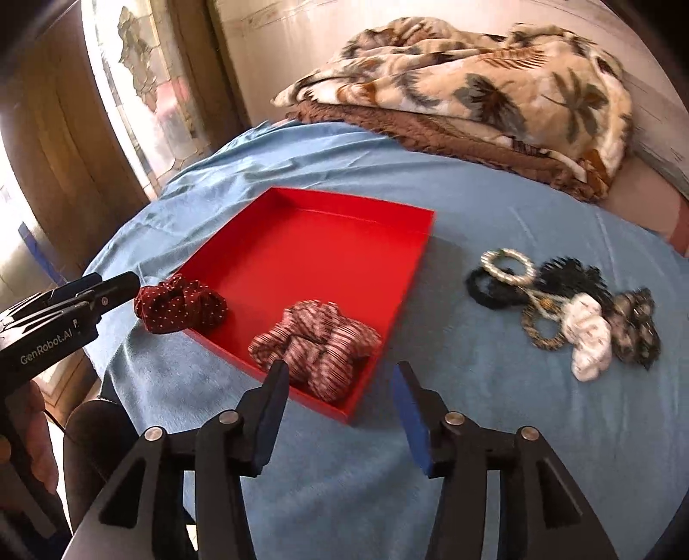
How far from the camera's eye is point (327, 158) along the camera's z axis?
480 mm

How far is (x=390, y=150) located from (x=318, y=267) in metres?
0.364

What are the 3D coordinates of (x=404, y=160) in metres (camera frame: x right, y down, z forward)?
(0.123, -0.260, 0.443)

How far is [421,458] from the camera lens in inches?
2.60

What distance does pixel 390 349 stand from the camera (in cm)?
21.3

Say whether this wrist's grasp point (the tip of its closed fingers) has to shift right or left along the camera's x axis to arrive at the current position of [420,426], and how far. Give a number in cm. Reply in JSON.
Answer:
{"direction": "right", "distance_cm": 2.4}

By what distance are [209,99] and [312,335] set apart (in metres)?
1.190

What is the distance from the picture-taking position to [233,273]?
290mm

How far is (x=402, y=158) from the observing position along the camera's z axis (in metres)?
0.453

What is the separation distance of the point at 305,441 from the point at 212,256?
23.8 cm

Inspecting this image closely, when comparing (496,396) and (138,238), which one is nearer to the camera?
(496,396)

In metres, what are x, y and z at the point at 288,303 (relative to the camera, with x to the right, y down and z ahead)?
(-0.050, 0.006, 0.253)

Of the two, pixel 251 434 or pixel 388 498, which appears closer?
pixel 251 434

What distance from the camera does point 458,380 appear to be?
0.186 meters

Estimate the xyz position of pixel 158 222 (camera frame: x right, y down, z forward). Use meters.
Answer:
(-0.373, -0.155, 0.435)

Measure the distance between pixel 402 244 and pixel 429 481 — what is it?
236mm

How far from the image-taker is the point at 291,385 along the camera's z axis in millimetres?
185

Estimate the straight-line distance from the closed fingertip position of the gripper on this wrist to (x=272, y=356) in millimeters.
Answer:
75

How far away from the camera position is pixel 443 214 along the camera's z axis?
0.321m

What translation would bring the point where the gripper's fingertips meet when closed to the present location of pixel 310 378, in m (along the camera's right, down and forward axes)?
(-0.021, 0.020, 0.047)

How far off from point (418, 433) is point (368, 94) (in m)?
0.603

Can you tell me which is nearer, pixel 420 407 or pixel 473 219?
pixel 420 407

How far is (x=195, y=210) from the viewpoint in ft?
1.439

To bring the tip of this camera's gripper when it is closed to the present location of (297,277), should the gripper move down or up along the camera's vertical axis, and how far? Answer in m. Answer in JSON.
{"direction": "up", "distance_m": 0.058}

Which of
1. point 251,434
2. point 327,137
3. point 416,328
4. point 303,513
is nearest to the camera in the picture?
point 251,434

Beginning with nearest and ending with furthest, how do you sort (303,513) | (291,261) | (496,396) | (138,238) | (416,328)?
1. (303,513)
2. (496,396)
3. (416,328)
4. (291,261)
5. (138,238)

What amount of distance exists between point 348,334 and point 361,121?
0.563 metres
